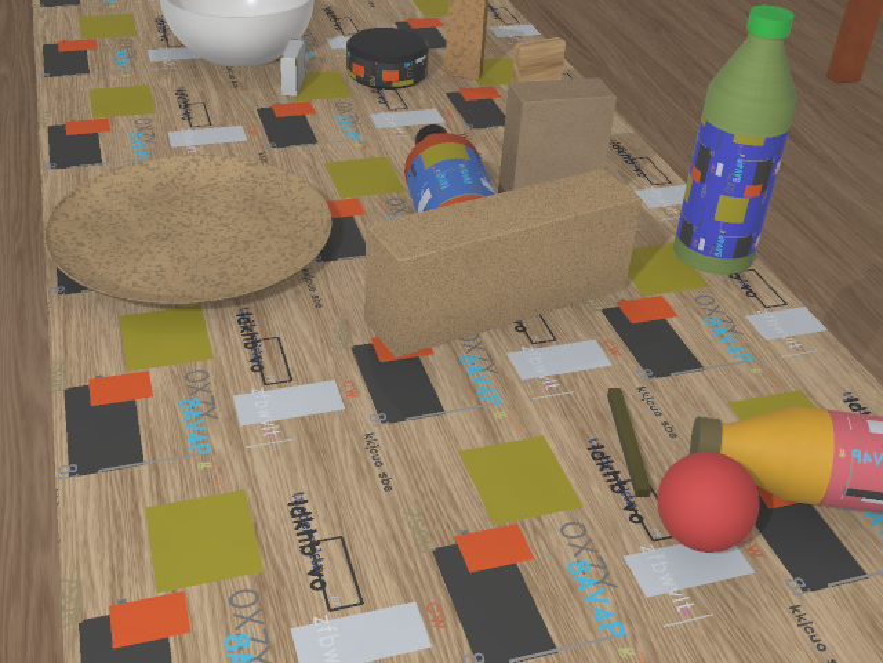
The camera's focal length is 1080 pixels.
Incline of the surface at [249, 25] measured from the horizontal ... 87°
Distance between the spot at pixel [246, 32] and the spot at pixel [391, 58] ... 0.145 m
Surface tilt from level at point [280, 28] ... 80°
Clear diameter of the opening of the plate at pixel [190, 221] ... 0.217 m
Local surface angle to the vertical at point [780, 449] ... 40°
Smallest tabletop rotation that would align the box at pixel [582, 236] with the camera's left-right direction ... 29°
